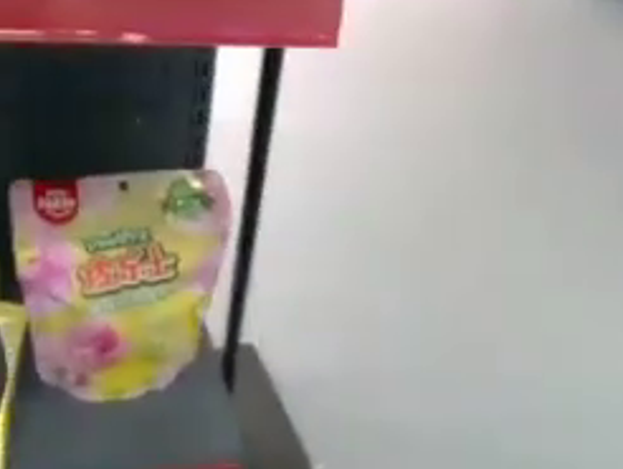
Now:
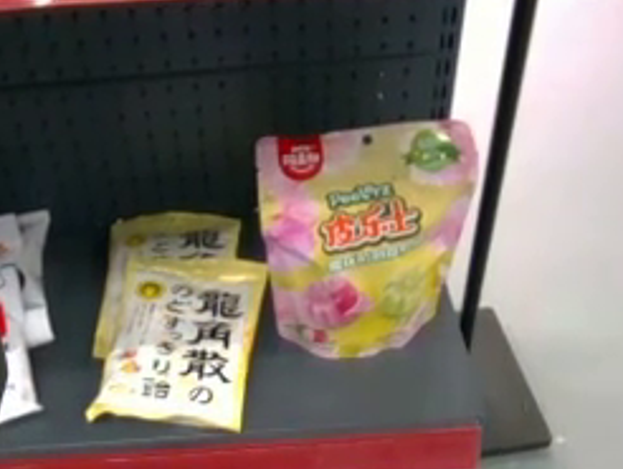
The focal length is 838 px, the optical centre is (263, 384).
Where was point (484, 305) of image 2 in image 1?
[245, 342]
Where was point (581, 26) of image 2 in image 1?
[317, 84]
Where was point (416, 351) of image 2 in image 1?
[179, 391]
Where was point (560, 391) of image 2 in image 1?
[314, 422]
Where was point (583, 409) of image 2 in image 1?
[334, 438]
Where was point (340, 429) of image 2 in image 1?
out of view
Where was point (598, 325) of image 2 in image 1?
[344, 359]
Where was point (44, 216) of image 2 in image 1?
out of view
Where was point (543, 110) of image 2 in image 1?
[287, 159]
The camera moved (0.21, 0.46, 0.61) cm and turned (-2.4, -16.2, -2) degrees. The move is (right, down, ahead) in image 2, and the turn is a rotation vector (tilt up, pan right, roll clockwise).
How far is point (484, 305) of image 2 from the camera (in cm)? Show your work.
In image 1: (245, 342)
Lens distortion: small
With the camera's turn undone = (245, 342) rotated by (2.4, 16.2, 2) degrees = (490, 308)
Parallax in x = 490 - 484 = 6 px, too small to triangulate
Depth ≈ 146.3 cm
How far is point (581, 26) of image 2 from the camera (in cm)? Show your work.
In image 1: (317, 84)
Lens distortion: small
With the camera's turn undone = (317, 84) rotated by (2.4, 16.2, 2) degrees = (582, 30)
Parallax in y = 30 - 26 = 4 px, too small to triangulate
Depth ≈ 194.0 cm
